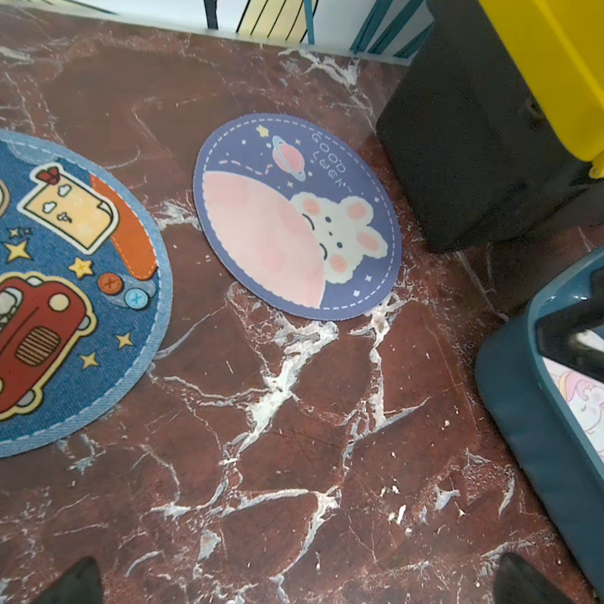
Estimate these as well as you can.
I want to add a text label beside the red car on its side away from the gripper. Should it go to the left or right of the red car?
Answer:
Left.
Is it true that the red car is anywhere but the left half of the image?
Answer:
No.
